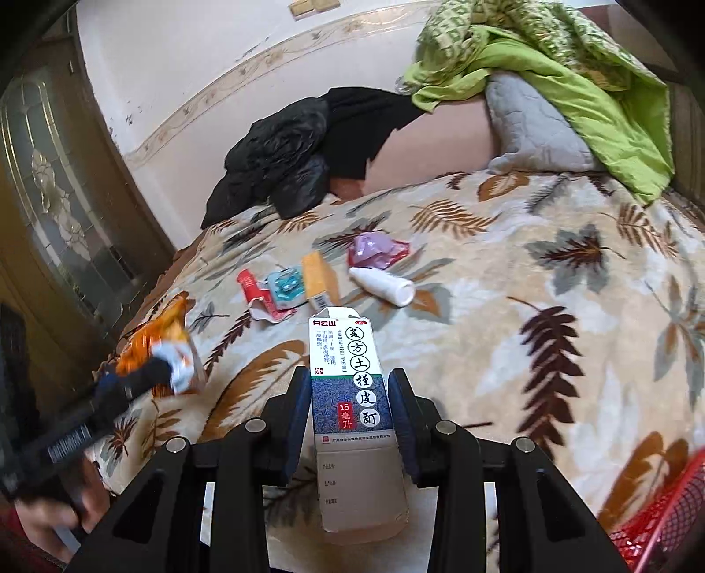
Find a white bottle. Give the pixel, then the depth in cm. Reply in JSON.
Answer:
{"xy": [383, 287], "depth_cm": 29.6}

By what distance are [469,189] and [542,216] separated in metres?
0.19

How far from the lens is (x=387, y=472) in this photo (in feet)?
0.29

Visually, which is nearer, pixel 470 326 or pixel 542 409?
pixel 542 409

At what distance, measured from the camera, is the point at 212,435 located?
0.762 ft

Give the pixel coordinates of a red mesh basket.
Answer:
[661, 516]

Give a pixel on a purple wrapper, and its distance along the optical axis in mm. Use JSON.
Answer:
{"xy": [374, 251], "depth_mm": 336}

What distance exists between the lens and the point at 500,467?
0.06 metres

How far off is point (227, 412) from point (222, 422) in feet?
0.04

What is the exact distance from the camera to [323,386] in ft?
0.38

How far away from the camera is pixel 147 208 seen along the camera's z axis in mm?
940

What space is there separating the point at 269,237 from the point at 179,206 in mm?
844

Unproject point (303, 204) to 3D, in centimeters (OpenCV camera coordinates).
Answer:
(-10.9, -24.9, 63.5)

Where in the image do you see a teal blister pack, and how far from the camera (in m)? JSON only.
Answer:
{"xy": [286, 287], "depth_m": 0.371}

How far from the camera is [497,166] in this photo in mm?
479

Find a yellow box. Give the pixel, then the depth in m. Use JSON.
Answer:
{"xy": [319, 276], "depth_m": 0.314}

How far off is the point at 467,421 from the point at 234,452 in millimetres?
164

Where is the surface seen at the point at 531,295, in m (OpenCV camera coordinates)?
(0.187, -0.010, 0.231)

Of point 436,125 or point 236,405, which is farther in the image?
point 436,125

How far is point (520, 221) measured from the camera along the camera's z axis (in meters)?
0.32

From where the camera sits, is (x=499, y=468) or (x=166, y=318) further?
(x=166, y=318)

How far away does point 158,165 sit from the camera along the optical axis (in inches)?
35.64

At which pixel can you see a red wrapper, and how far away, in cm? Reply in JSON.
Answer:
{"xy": [253, 289], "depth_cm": 32.8}
